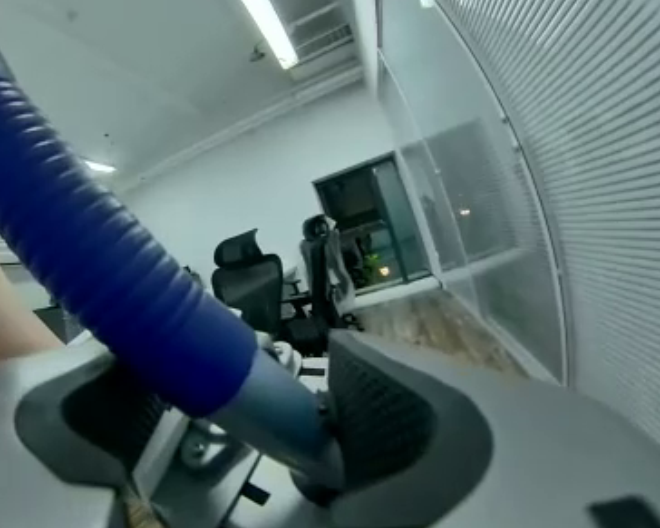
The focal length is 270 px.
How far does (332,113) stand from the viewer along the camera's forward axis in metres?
3.508

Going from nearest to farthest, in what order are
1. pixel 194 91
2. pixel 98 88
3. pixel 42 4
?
pixel 42 4, pixel 98 88, pixel 194 91

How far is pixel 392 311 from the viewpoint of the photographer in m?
3.441

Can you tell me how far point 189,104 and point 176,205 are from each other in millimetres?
1791

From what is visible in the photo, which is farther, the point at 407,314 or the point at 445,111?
the point at 407,314

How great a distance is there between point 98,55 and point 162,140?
220.0 centimetres

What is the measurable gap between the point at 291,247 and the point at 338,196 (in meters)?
1.014

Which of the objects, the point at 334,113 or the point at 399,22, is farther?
the point at 334,113

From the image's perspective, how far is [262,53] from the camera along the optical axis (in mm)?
2190

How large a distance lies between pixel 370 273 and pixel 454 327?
184.4cm

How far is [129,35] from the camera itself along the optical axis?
1665 mm

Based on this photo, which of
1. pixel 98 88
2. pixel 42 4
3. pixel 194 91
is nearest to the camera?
pixel 42 4

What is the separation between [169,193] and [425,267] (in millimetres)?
4312

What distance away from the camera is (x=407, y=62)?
5.432 feet

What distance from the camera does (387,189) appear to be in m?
3.866

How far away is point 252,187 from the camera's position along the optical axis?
152.94 inches

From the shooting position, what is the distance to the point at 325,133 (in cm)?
359.3

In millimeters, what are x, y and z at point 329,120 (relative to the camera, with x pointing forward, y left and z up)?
(3541, -71, 1985)

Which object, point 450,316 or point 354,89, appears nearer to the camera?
point 450,316

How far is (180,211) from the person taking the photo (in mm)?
4106

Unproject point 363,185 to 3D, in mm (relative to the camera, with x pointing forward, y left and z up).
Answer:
(3884, -508, 1088)

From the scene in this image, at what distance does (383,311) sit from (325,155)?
2.196 m

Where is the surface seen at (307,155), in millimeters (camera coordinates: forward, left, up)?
(3692, 273, 1535)
